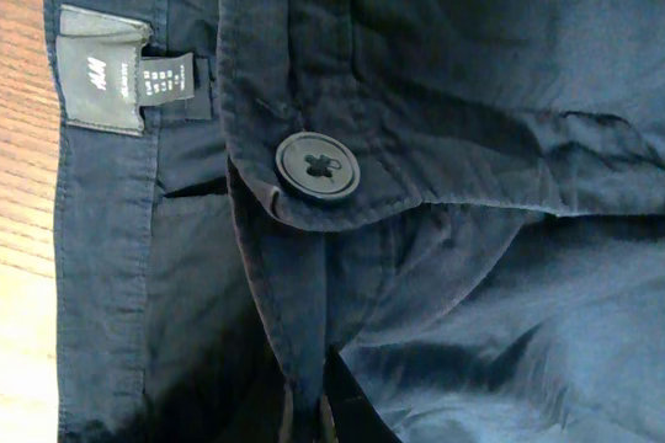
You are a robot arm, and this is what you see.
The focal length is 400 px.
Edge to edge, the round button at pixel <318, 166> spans 1.2 in.
